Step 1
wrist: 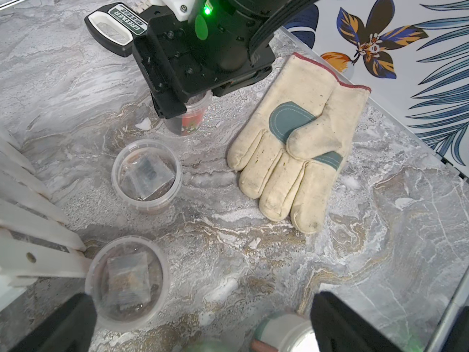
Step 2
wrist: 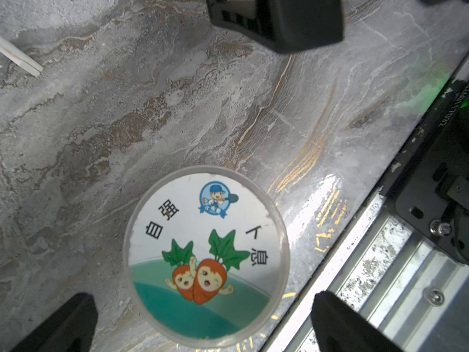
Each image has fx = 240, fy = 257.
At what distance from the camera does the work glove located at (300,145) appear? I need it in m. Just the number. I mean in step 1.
0.311
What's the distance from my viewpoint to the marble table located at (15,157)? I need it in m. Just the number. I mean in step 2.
0.217
